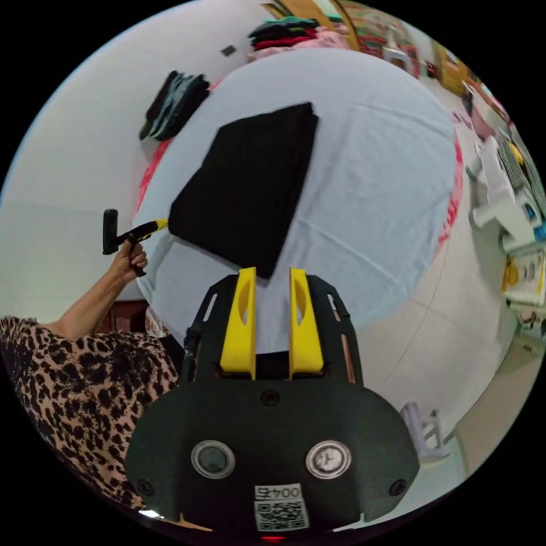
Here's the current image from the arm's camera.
Q1. Need to know if the spot at column 163, row 231 is further from the camera than the spot at column 260, row 148.
A1. Yes

Q2. Need to know if the spot at column 373, row 285 is further from the camera than the spot at column 258, row 331.
A2. No

Q3. Need to know if the spot at column 359, row 281 is further from the camera than the spot at column 218, row 248.
A3. No

Q4. If I'm looking through this camera, how far away is the spot at column 140, row 266 (metres)?
A4. 0.347 metres

Q5. Work out how far the spot at column 218, row 248 is from the spot at column 373, row 285. Answer in metres.
A5. 0.300 metres

